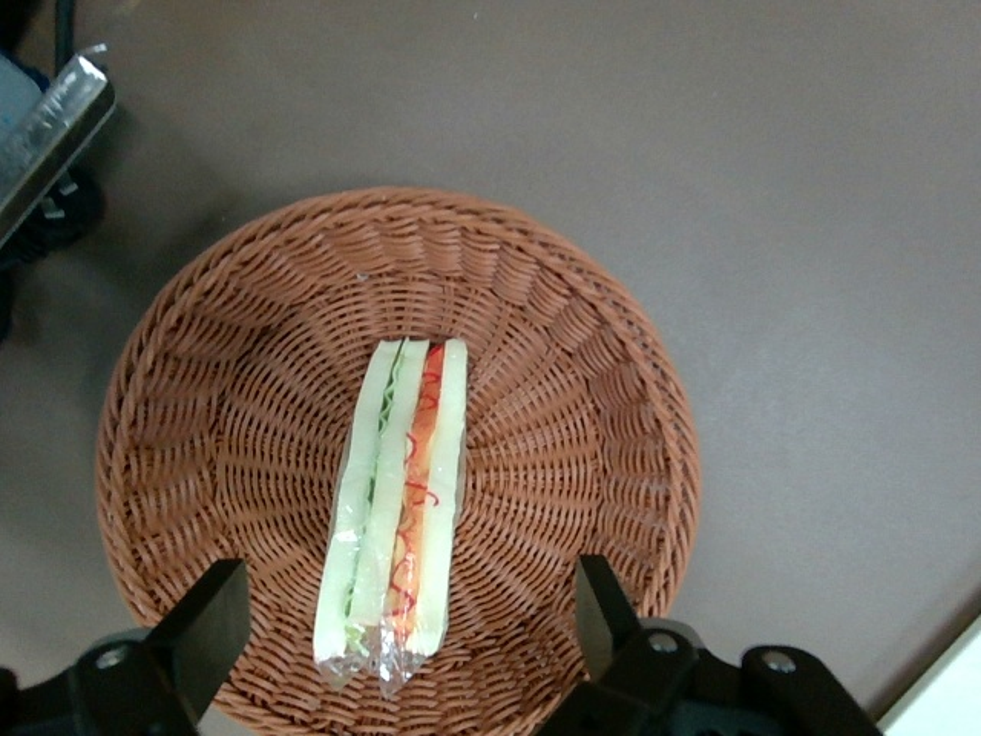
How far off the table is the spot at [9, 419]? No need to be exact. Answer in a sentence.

Its height is 0 centimeters.

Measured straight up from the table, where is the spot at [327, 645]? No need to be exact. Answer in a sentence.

Its height is 13 centimeters.

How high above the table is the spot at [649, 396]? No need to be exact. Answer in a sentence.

It's 6 centimeters up.

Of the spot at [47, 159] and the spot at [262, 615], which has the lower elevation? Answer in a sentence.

It's the spot at [262, 615].

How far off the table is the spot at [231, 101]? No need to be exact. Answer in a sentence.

Its height is 0 centimeters.

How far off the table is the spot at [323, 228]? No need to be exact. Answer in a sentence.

Its height is 5 centimeters.

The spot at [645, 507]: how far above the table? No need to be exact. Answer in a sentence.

Its height is 4 centimeters.

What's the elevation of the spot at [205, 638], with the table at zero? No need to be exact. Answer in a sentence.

It's 22 centimeters up.

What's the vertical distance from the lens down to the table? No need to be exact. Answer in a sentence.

The camera is at 33 centimeters.

